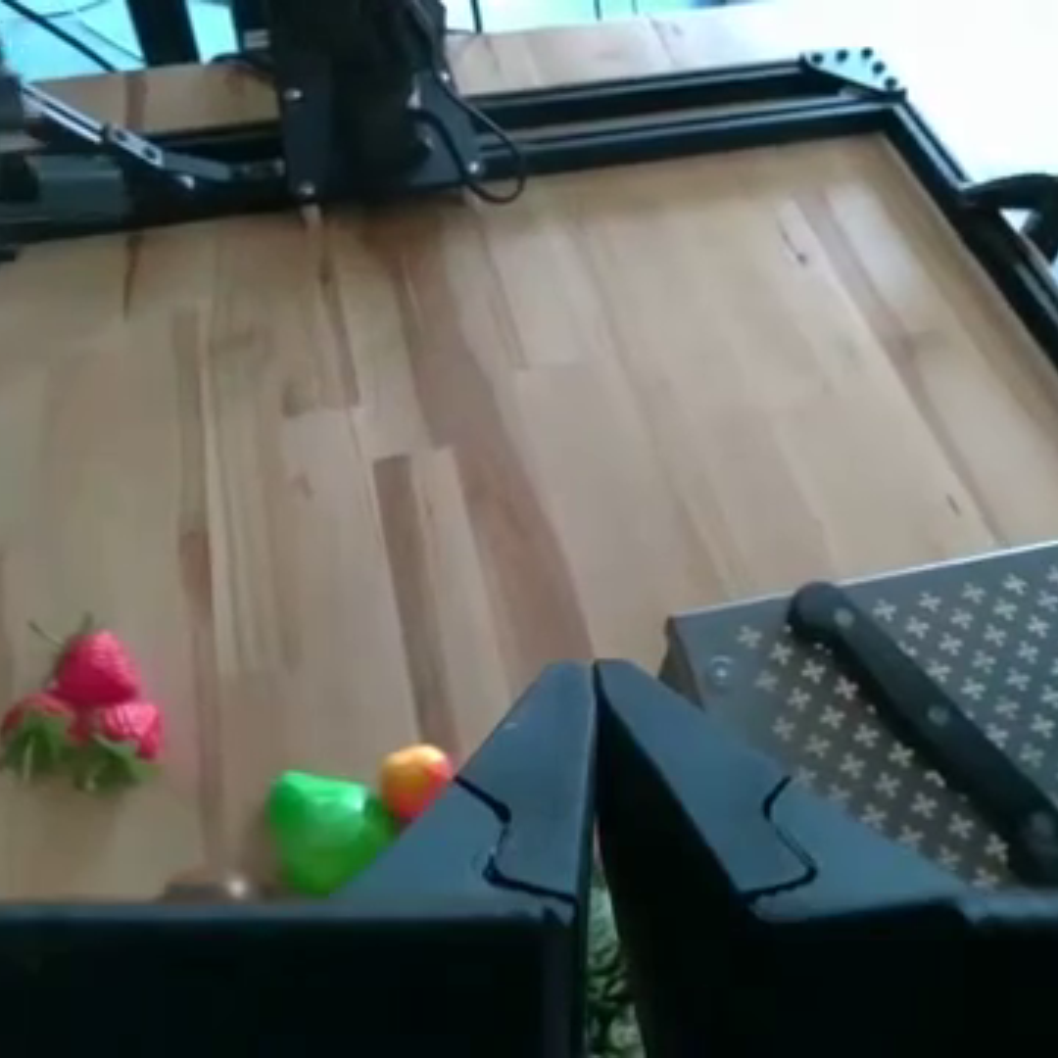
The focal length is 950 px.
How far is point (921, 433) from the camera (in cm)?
53.3
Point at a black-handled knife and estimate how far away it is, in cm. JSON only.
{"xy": [1053, 862], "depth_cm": 26.2}
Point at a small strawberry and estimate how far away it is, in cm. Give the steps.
Pixel: (39, 721)
Opposite edges: (0, 734), (70, 740)
Size in the image = √((70 - 0)² + (740 - 734)²) = 70 px
Actual size ≈ 3.0 cm
Distance = focal length × actual size / size in the image = 950 × 3.0 / 70 = 40.7 cm
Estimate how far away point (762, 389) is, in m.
0.55
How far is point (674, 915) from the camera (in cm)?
7.3
